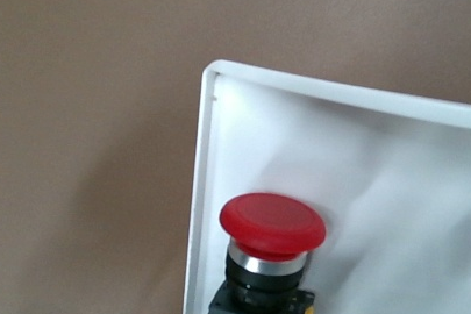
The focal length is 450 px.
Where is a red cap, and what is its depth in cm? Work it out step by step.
Location: (272, 226)
Edges: (223, 227), (325, 227)
Apparent span = 325 - 223 = 102 px
True span ≈ 3.8 cm
Depth = focal length · true span / apparent span = 450 · 3.8 / 102 = 16.8 cm
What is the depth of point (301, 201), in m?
0.185
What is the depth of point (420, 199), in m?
0.173
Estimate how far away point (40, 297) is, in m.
0.397
